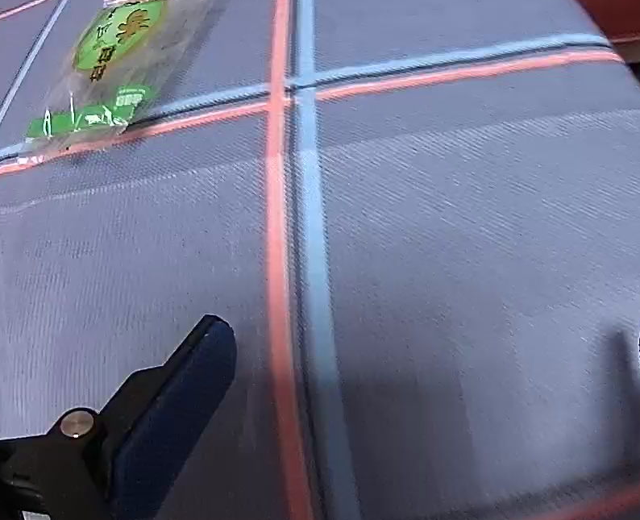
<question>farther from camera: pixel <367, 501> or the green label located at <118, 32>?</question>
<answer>green label located at <118, 32></answer>
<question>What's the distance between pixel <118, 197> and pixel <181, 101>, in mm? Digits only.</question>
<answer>48</answer>
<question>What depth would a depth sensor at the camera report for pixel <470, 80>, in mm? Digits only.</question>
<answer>164</answer>
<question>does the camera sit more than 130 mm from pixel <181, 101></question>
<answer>Yes</answer>
